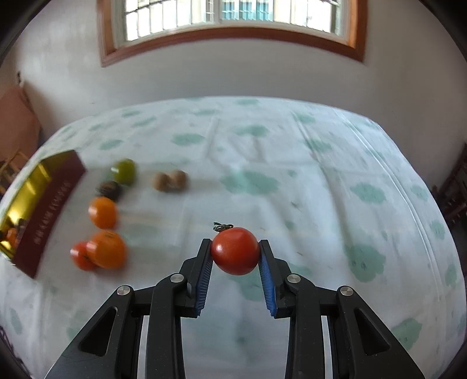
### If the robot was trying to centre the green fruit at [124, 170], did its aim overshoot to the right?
Yes

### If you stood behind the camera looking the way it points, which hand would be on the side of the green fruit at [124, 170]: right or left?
Left

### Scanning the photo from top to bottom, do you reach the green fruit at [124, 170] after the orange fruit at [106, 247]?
No

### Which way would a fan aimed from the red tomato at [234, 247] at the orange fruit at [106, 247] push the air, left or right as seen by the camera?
Left

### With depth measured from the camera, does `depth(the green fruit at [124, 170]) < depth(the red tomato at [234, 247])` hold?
No

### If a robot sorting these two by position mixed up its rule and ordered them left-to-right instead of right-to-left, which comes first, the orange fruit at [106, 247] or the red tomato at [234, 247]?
The orange fruit

